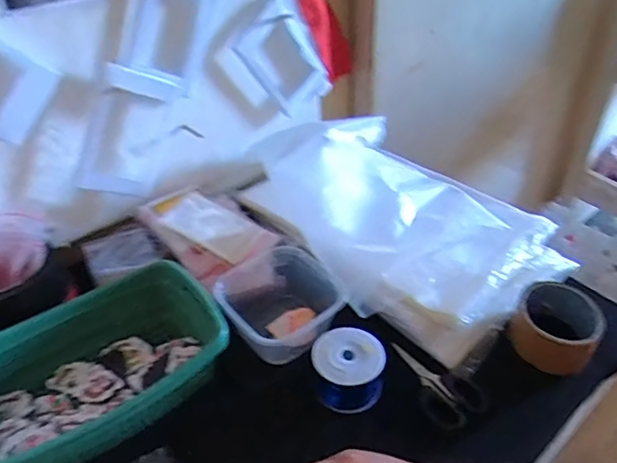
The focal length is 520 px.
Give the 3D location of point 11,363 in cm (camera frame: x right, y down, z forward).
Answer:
(-29.8, 13.2, 52.6)

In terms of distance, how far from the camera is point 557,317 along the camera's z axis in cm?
59.2

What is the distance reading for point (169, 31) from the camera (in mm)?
606

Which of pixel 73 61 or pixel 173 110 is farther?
pixel 173 110

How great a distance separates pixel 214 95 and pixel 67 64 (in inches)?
7.34

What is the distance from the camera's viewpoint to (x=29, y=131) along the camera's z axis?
0.545 meters

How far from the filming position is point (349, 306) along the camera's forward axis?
560mm

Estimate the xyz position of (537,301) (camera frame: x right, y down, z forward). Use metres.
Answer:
(0.269, 0.083, 0.609)

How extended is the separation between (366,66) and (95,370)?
0.582 m

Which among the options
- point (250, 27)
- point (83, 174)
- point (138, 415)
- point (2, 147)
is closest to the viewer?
point (138, 415)

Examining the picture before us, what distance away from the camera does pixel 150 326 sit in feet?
1.915

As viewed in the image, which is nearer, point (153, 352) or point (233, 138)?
point (153, 352)

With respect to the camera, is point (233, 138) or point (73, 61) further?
point (233, 138)

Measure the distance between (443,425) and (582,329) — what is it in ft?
0.680

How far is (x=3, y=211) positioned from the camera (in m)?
0.560

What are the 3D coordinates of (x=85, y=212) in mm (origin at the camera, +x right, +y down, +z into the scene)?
(-269, -22, 634)

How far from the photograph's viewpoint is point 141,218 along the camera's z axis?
65.3 cm

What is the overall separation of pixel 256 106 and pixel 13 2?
0.312 metres

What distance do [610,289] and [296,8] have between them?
0.925m

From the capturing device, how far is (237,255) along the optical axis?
2.021 feet

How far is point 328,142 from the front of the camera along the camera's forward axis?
669mm

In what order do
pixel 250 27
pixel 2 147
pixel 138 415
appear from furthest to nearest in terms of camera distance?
pixel 250 27, pixel 2 147, pixel 138 415

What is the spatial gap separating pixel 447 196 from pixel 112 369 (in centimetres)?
42.6
